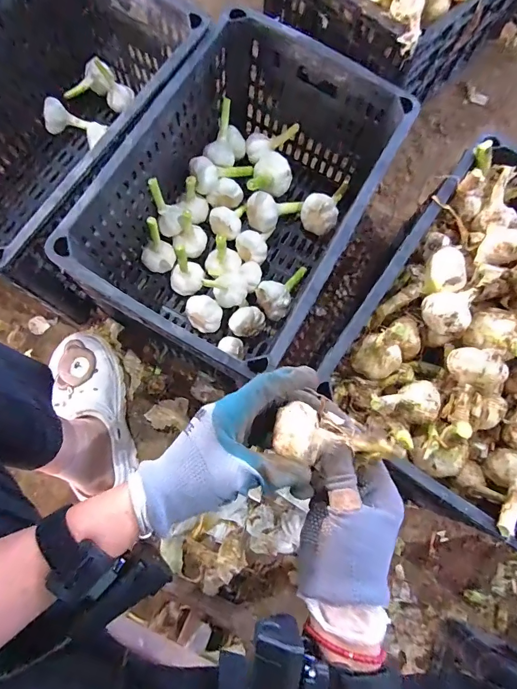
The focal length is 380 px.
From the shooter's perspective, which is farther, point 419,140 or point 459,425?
point 419,140

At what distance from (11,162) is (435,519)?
3.129ft

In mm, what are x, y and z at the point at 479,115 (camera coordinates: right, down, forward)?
(459, -476, 808)

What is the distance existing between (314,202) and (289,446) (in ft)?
1.560

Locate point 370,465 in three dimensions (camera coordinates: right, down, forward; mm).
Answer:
(87, 95, 296)

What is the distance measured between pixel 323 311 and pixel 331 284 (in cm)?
5.7

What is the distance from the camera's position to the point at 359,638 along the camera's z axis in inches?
9.68

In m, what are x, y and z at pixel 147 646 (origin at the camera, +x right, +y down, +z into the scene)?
(-0.122, 0.332, 0.405)

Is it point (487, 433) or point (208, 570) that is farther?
point (208, 570)

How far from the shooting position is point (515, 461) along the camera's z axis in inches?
17.08

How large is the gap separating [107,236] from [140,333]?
0.577 ft

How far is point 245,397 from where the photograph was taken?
0.981ft

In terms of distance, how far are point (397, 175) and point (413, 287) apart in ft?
1.262

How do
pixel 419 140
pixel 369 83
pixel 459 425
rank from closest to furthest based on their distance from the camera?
1. pixel 459 425
2. pixel 369 83
3. pixel 419 140

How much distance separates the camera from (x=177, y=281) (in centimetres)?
61.5

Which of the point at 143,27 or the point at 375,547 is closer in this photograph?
the point at 375,547

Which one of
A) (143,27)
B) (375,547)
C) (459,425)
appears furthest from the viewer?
(143,27)

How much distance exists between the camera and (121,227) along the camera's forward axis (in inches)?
21.08

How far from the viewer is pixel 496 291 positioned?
47.1 cm

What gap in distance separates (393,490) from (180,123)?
1.793ft

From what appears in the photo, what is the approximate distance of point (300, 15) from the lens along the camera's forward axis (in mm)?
638

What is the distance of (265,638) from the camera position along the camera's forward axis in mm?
240

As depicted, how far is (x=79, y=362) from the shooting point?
57.5 centimetres
